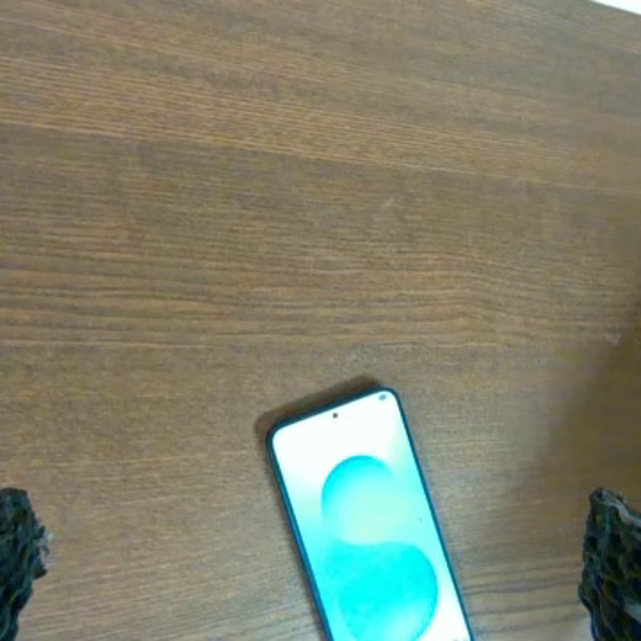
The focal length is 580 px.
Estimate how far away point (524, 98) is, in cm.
38.5
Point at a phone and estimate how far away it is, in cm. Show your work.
Position in the image: (342, 453)
Endpoints: (301, 553), (431, 512)
Apparent size = √((431 − 301)² + (553 − 512)²) = 136 px
True size ≈ 7.3 cm
Distance = focal length × true size / apparent size = 580 × 7.3 / 136 = 31.1 cm
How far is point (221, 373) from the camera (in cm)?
29.1
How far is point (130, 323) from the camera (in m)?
0.278
